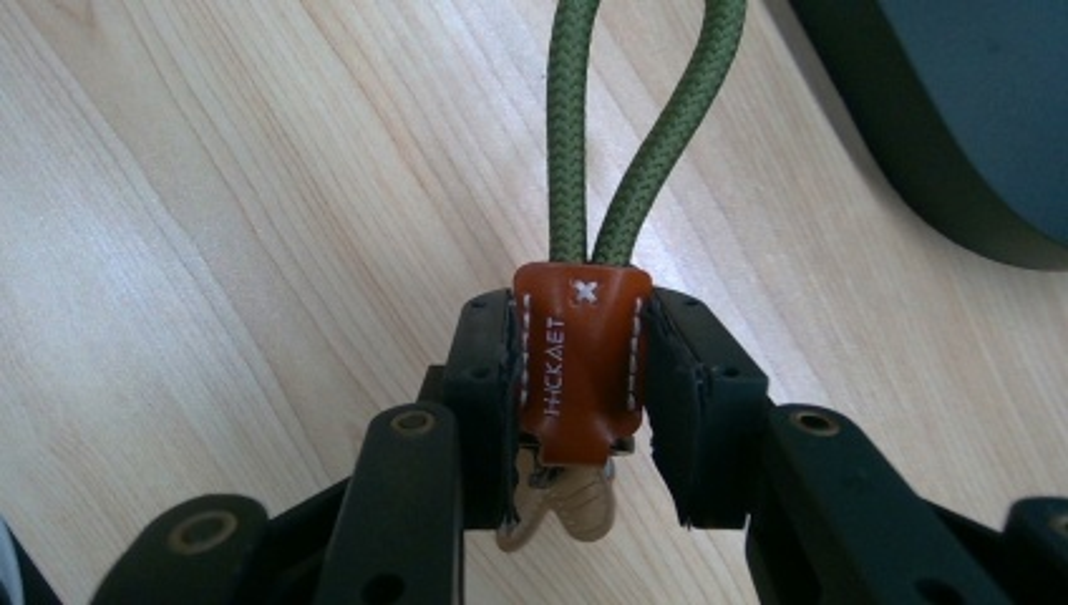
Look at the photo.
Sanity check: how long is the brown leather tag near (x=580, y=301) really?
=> I'd guess 3.1 centimeters.
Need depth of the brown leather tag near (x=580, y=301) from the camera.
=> The camera is 8.4 centimeters from the brown leather tag near (x=580, y=301).
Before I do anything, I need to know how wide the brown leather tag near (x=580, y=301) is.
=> 1.9 centimeters or so.
